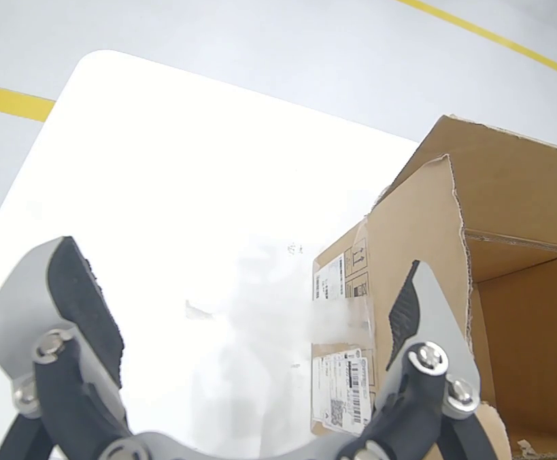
In camera coordinates, the box at <531, 360> has a depth of 0.43 metres.
The spot at <81, 20> sits 1.29 metres from the camera.
Of the two, the spot at <428, 7> and the spot at <208, 204>, the one nearest the camera is the spot at <208, 204>.
The actual distance between the spot at <208, 204> and the box at <531, 360> is close to 0.49 metres.
In the depth comparison of the table at <164, 156> and the spot at <530, 113>, the closer one is the table at <164, 156>.
In this photo, of the spot at <483, 43> and the spot at <187, 217>, the more distant one is the spot at <483, 43>.
